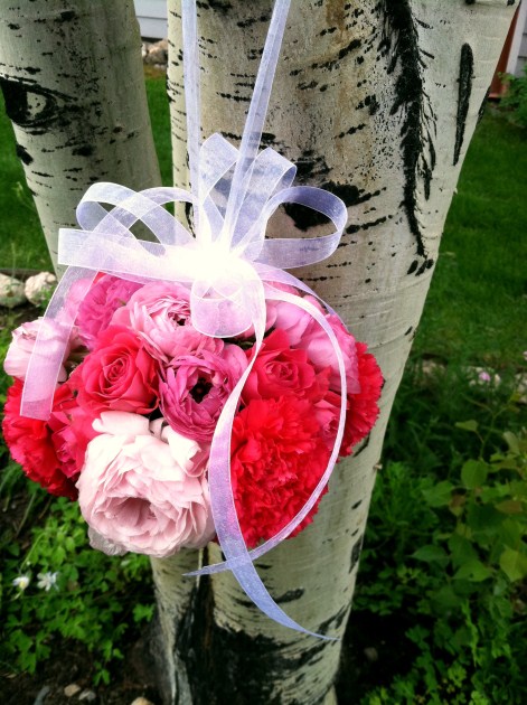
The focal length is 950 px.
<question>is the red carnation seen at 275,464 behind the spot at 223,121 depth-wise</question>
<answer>No.</answer>
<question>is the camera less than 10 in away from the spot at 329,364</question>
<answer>No.</answer>
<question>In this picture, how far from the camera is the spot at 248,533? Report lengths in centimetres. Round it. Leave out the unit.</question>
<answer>46</answer>
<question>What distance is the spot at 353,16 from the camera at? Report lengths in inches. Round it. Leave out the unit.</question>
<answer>19</answer>
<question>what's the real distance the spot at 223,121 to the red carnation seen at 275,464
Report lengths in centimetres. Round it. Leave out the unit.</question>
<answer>20</answer>
